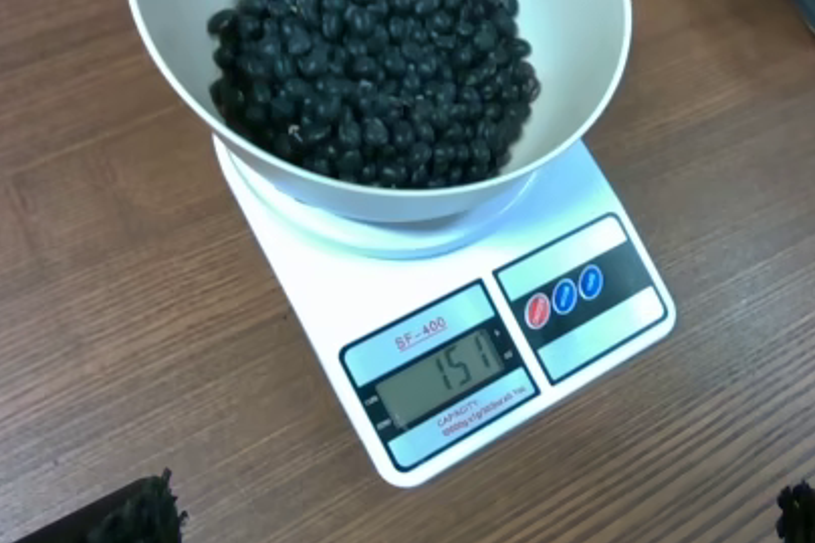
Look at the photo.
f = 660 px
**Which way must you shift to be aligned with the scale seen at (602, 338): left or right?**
Going by the photo, right.

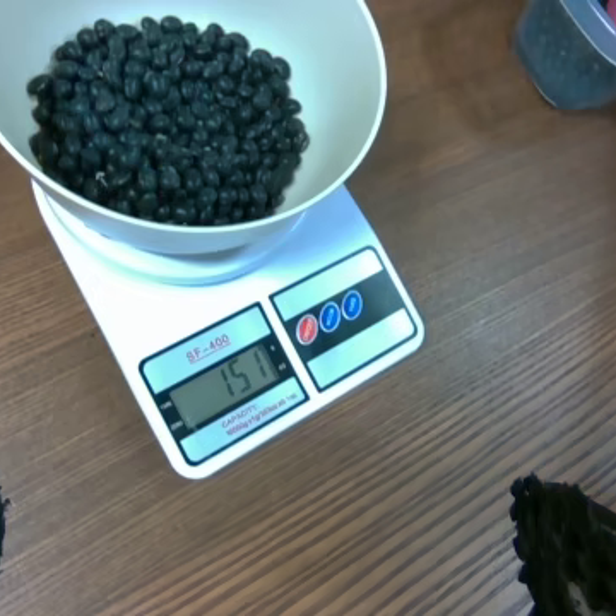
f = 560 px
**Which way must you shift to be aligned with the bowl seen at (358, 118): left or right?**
Going by the photo, right.

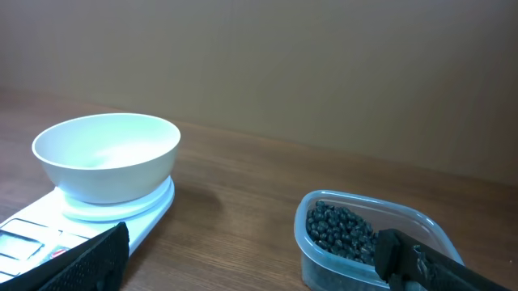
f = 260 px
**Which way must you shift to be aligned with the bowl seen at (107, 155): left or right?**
Going by the photo, left.

